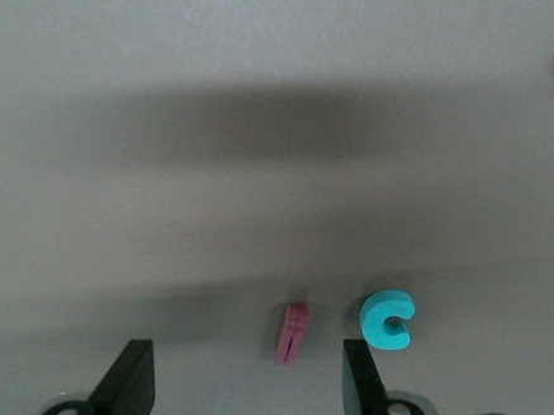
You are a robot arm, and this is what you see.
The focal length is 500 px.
The distance between the lens and the point at (508, 163) is 0.19 metres.
The distance from the point at (7, 181) to the point at (508, 163) is 0.19 metres.
In this image, the depth of the point at (7, 181) is roughly 0.19 metres.
Measured from the camera, the farther of the point at (135, 26) and the point at (420, 238) is the point at (420, 238).
The camera sees the point at (145, 256) at a depth of 0.20 metres.
The point at (501, 96) appears at a camera distance of 0.18 metres.
The Euclidean distance from the point at (501, 96) to the point at (135, 26) measures 0.14 metres.
